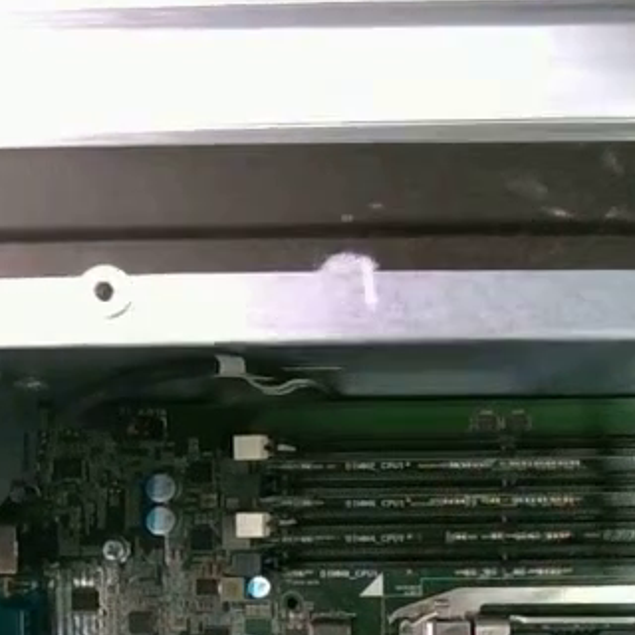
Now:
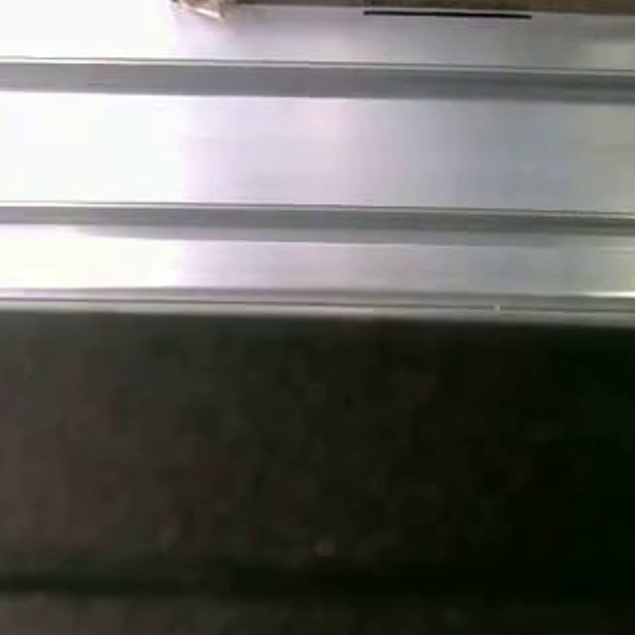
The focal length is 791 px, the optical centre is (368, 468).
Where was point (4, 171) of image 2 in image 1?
[247, 98]
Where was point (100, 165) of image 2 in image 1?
[326, 90]
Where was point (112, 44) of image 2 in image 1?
out of view
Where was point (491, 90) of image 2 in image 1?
out of view
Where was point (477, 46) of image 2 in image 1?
out of view
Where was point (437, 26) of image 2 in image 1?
out of view
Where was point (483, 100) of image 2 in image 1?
out of view
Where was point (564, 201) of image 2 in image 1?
out of view
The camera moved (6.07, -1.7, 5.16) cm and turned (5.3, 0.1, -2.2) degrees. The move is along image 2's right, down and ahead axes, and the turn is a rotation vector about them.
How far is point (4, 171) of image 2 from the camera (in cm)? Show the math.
In image 1: (247, 98)
Lens distortion: small
Without the rotation = (247, 98) rotated by (-5.3, -0.1, 2.2) degrees = (263, 179)
Shift in x = 263 - 4 = 259 px
Pixels from centre = 263 - 368 = -105 px
Depth = (focal length * move right - pixels from centre * move ahead) / shift = (791 * 6.07 - (-105) * 5.16) / 259 = (4801.37 - (-541.8)) / 259 = 5343.17 / 259 = 20.6 cm
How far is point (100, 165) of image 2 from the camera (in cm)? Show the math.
In image 1: (326, 90)
Lens distortion: small
Without the rotation = (326, 90) rotated by (-5.3, -0.1, 2.2) degrees = (339, 175)
Shift in x = 339 - 100 = 239 px
Pixels from centre = 339 - 368 = -29 px
Depth = (focal length * move right - pixels from centre * move ahead) / shift = (791 * 6.07 - (-29) * 5.16) / 239 = (4801.37 - (-149.64)) / 239 = 4951.01 / 239 = 20.7 cm
